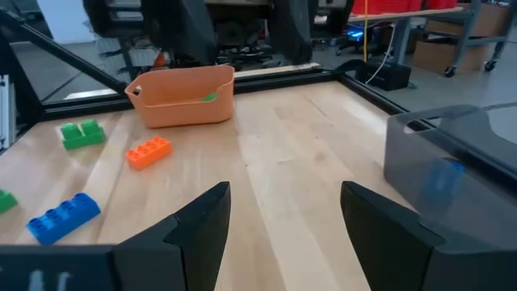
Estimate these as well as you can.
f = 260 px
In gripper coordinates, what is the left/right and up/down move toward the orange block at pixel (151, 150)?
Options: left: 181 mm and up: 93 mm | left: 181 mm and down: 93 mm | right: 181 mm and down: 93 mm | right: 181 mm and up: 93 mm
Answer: left: 181 mm and down: 93 mm
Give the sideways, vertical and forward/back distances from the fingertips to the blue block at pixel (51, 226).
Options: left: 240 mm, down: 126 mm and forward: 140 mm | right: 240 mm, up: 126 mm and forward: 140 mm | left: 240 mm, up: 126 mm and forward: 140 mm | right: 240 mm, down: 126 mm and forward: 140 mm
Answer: left: 240 mm, down: 126 mm and forward: 140 mm
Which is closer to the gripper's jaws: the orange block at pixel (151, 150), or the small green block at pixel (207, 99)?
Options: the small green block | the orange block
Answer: the orange block
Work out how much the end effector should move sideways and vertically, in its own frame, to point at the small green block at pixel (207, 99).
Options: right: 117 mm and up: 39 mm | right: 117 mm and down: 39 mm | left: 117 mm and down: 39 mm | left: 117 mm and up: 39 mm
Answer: left: 117 mm and down: 39 mm
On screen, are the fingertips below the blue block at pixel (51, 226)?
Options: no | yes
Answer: no
